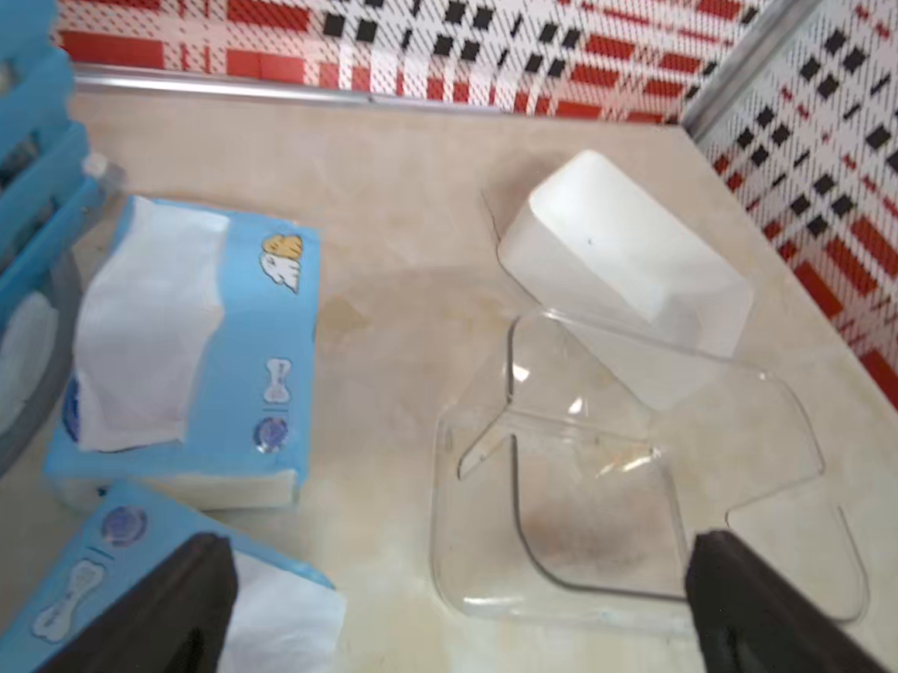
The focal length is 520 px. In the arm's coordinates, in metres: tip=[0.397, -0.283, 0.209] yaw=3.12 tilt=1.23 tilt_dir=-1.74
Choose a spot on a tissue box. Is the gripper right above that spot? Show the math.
Tissue box: pixel (239, 462)
Spot straight below the gripper: (321, 667)
Error right in the image ~ -0.045 m
Error up in the image ~ 0.065 m
Image right, in the arm's axes = (cos(yaw), sin(yaw)) = (cos(3.12), sin(3.12)) = (-1.000, 0.022)
Image up, in the arm's axes = (-sin(yaw), cos(yaw)) = (-0.022, -1.000)
Move = error right * image right + error up * image up = -0.045 * (-1.000, 0.022) + 0.065 * (-0.022, -1.000) = (0.044, -0.066) m
Target = tip + move = (0.397, -0.283) + (0.044, -0.066) = (0.441, -0.349) m
Distance to move = sqrt(0.044**2 + (-0.066)**2) = 0.079 m
Lined up (within 0.02 m)? 0.079 >= 0.02, so no
